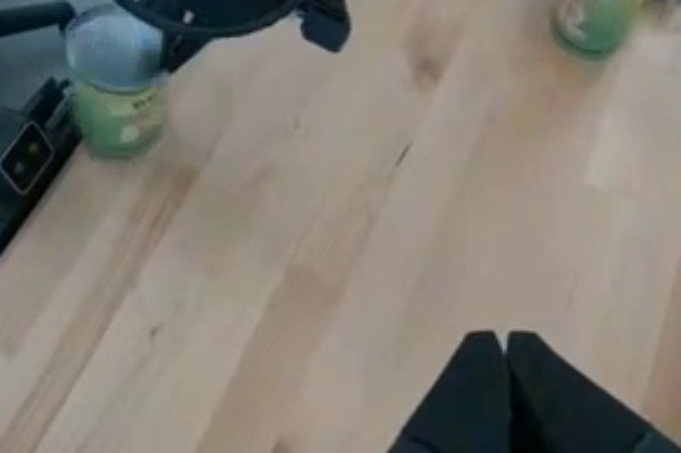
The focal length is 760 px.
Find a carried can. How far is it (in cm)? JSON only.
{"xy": [116, 45], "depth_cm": 51.3}
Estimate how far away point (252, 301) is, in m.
0.55
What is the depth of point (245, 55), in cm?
64.1
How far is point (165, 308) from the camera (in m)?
0.54
